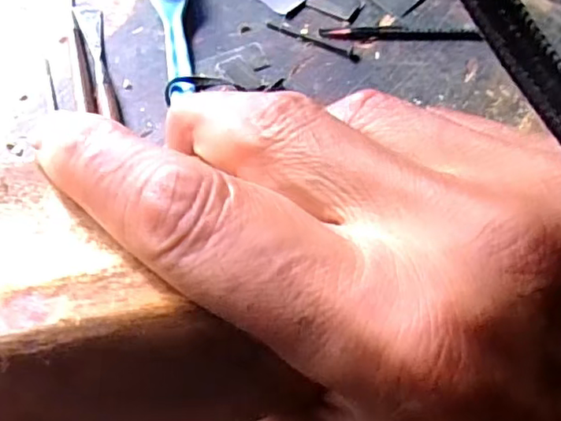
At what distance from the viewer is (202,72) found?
51.9cm

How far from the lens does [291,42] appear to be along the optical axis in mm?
552

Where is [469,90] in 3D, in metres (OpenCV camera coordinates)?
(0.164, -0.104, 0.521)

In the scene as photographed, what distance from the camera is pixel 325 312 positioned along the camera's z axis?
0.319 ft

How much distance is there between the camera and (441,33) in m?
0.555

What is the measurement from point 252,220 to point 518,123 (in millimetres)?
458

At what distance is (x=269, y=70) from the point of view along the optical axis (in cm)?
53.3

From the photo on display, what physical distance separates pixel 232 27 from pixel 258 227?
0.489 meters

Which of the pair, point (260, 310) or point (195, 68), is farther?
point (195, 68)

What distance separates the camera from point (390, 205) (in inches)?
4.44

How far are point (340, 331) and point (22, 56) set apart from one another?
1.742 feet

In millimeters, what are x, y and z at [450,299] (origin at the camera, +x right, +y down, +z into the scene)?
(27, 14, 95)

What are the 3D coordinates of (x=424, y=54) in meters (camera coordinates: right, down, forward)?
(0.131, -0.141, 0.545)

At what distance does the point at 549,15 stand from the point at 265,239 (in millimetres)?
565

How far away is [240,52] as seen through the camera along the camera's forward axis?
0.541m

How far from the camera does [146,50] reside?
0.546 meters

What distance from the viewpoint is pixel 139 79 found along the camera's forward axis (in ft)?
1.721

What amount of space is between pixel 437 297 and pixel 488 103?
18.08 inches

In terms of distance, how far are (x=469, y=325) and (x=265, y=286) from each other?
33 millimetres

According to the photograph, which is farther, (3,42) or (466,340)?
(3,42)

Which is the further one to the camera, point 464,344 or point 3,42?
point 3,42
